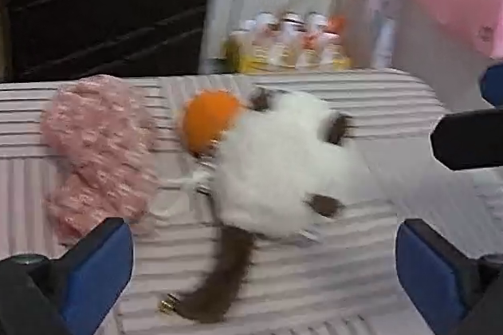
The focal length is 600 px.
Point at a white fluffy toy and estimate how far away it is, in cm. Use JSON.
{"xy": [280, 165], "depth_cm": 30.2}
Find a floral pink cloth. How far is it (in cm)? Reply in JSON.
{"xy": [99, 126], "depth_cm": 27.7}
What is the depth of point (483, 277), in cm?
10.0
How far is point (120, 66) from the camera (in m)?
0.98
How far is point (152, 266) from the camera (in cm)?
29.9
